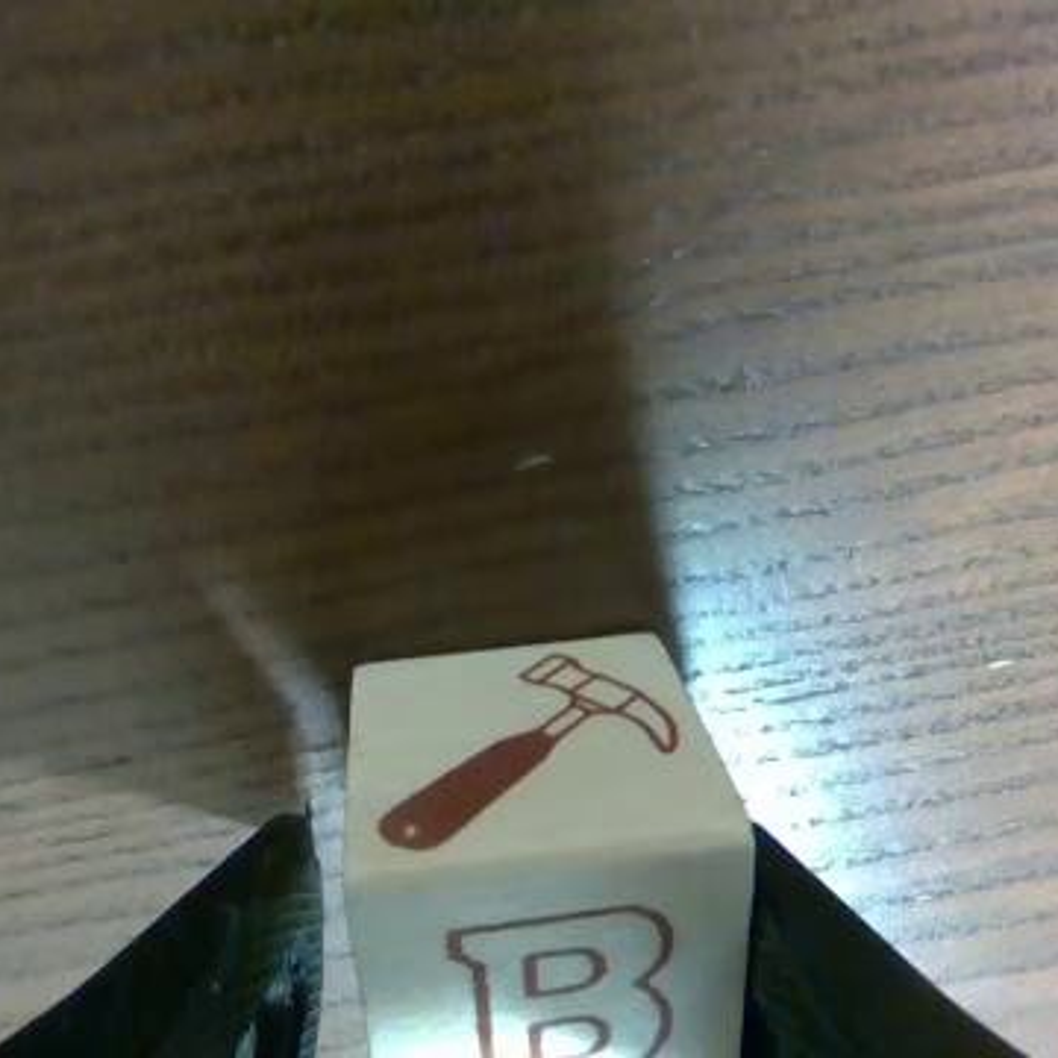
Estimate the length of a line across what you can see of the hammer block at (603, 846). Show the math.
Actual size: about 3.1 cm
Edge pixels: (345, 846), (750, 846)
Apparent size = 750 - 345 = 405 px
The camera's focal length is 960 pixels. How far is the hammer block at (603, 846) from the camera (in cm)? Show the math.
Depth = focal length * actual size / apparent size = 960 * 3.1 / 405 = 7.3 cm
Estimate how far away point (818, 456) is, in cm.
9.1
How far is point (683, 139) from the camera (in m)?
0.08
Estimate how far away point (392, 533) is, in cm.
8.8
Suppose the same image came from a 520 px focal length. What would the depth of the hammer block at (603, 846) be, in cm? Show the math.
Depth = focal length * actual size / apparent size = 520 * 3.1 / 405 = 4.0 cm
